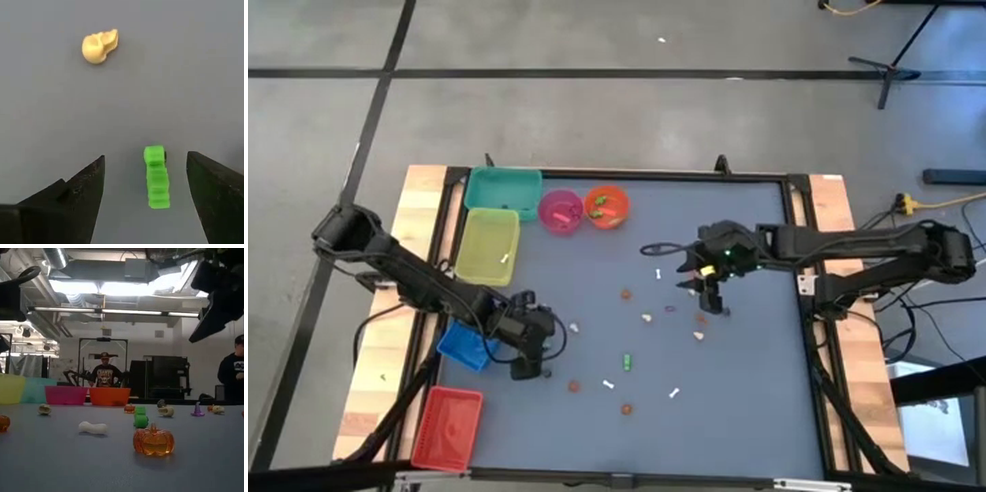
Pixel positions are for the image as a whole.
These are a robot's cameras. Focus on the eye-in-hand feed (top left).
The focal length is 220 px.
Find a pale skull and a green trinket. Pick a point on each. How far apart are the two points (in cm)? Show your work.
Pale skull: pixel (98, 46), depth ≈ 12.4 cm
Green trinket: pixel (156, 177), depth ≈ 11.6 cm
Difference in the image plane ≈ 7.9 cm
Depth difference = 12.4 - 11.6 = 0.8 cm
Straight-line distance = sqrt(difference in the image plane^2 + depth difference^2) = sqrt(7.9^2 + 0.8^2) = 7.9 cm
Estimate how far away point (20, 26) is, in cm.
13.7
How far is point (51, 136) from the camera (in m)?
0.132
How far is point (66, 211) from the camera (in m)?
0.054
